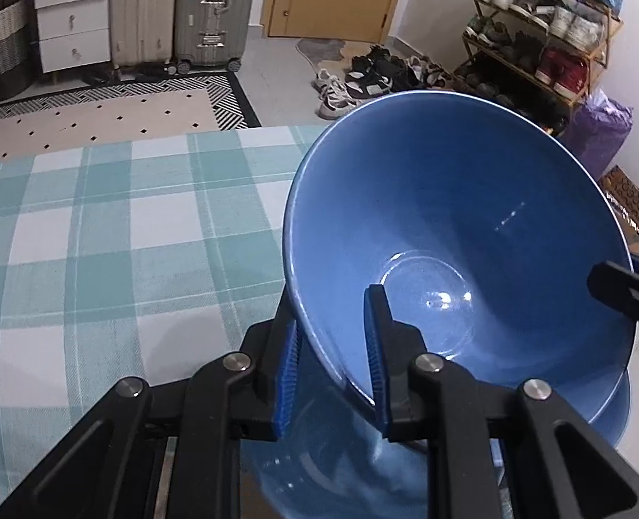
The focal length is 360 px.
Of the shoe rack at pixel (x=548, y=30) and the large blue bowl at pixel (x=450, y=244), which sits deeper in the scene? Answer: the shoe rack
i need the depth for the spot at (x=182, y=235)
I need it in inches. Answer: roughly 16.1 inches
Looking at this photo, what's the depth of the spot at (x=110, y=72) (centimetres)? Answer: roughly 145.7 centimetres
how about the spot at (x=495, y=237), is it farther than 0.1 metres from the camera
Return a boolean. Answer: true
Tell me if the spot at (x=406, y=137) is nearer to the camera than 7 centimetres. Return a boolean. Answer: false
